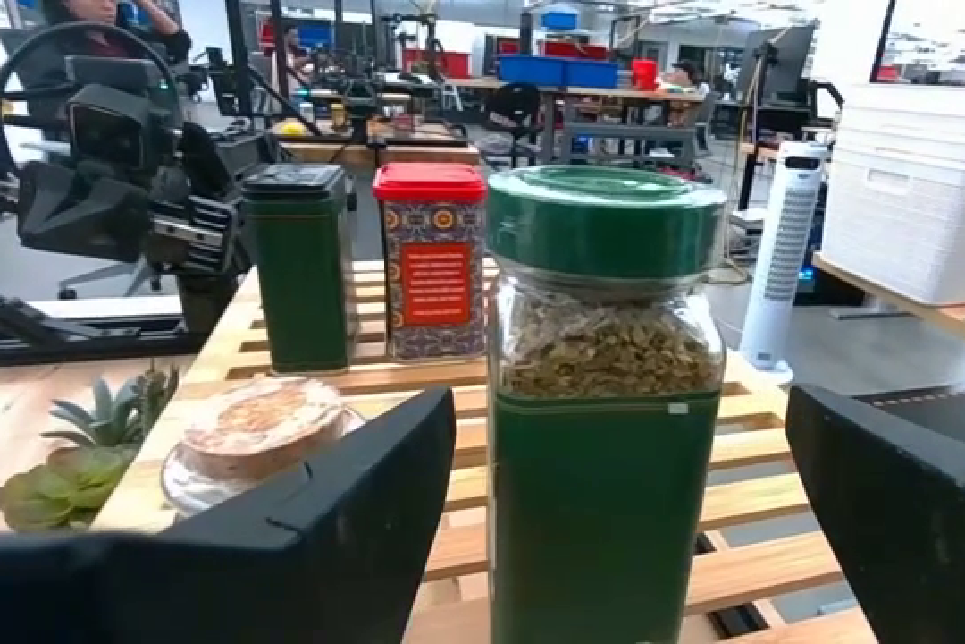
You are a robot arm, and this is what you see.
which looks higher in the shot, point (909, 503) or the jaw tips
the jaw tips
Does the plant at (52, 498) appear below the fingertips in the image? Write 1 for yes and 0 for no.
1
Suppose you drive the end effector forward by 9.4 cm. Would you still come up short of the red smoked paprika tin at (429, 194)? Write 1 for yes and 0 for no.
1
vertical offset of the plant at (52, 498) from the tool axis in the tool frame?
138 mm down
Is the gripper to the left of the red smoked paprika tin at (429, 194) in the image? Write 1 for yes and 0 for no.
0
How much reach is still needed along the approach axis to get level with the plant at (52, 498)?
151 mm
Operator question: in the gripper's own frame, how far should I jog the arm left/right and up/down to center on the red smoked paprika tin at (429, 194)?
68 mm to the left and 20 mm up
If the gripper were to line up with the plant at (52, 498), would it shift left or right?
left
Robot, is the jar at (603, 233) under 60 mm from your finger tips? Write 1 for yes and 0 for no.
1
